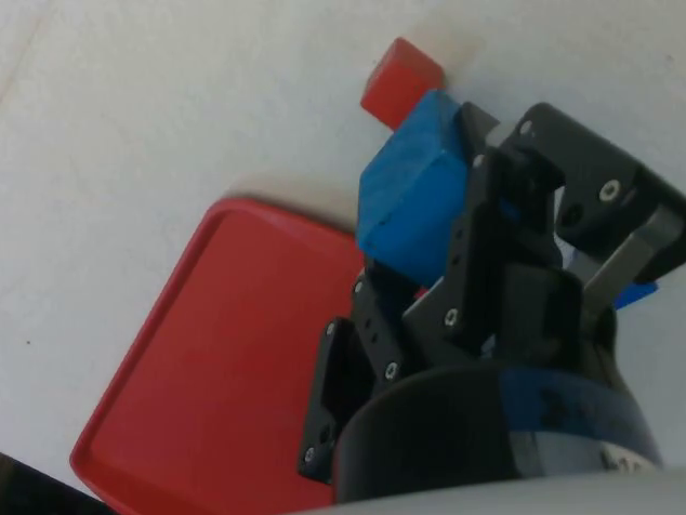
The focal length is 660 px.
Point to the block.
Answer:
(411, 193)

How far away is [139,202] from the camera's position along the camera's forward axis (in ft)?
1.327

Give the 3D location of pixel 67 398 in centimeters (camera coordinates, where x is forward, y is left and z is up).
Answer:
(53.7, 22.4, -11.5)

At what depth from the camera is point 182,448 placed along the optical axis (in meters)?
0.552

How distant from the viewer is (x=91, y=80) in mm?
359

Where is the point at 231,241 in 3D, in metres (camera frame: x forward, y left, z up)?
(0.411, 0.070, 0.010)

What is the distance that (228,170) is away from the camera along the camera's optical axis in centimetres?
38.0

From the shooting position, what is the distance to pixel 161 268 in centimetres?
43.5

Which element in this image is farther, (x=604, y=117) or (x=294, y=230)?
(x=294, y=230)

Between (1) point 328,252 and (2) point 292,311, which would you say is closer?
(1) point 328,252

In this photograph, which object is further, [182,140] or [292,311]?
[292,311]

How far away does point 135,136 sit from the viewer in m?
0.376

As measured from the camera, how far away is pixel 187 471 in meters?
0.571

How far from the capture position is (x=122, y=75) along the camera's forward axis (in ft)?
1.161

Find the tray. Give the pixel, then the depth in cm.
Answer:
[238, 356], 47.5 cm

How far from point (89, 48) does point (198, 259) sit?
5.45 inches

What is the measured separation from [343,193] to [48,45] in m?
0.174

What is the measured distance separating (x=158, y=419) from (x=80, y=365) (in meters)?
0.075

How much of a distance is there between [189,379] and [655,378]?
12.85 inches
